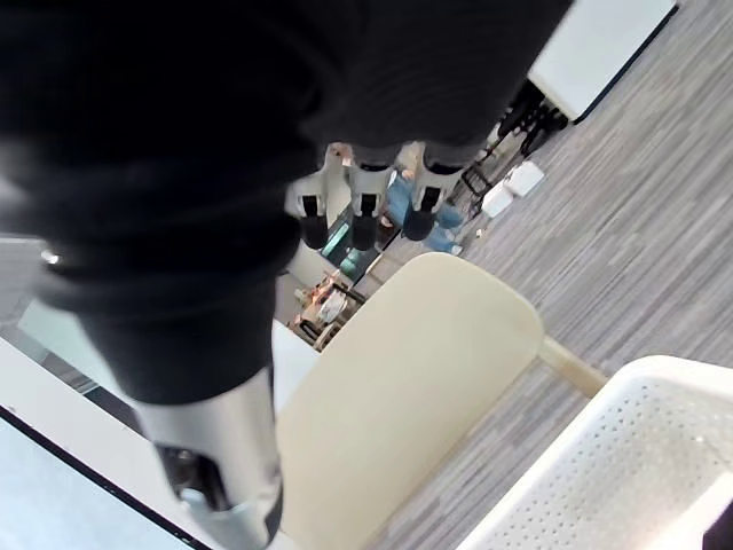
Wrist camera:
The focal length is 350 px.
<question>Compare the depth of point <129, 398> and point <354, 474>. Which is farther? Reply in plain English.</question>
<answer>It would be point <354, 474>.</answer>
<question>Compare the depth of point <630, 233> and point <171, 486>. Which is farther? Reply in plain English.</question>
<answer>It would be point <630, 233>.</answer>
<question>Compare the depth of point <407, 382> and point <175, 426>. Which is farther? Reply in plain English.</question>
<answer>It would be point <407, 382>.</answer>
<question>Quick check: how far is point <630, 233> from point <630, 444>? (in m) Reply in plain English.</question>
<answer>It comes to 1.413 meters.</answer>
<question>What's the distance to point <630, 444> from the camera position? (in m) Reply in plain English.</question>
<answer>About 0.310 meters from the camera.</answer>
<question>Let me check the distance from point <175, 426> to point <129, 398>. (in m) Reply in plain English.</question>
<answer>roughly 0.010 meters</answer>
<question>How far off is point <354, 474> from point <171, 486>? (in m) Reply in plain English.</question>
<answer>Estimated: 0.386 meters.</answer>
